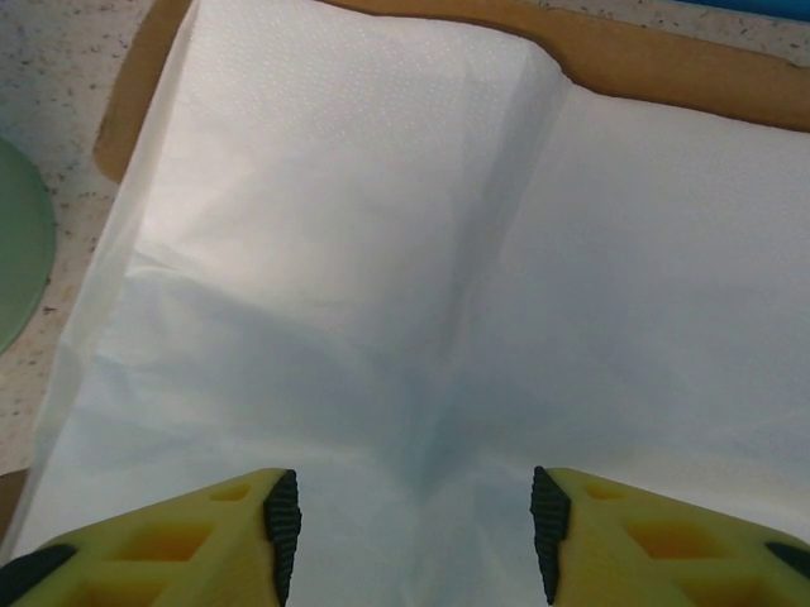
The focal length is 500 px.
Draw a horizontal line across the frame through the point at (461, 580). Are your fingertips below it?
no
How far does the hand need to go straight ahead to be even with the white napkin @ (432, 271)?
4.7 cm
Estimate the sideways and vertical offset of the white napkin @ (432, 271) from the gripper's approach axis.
right 0.5 cm / up 2.6 cm
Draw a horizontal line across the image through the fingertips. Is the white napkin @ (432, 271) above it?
yes
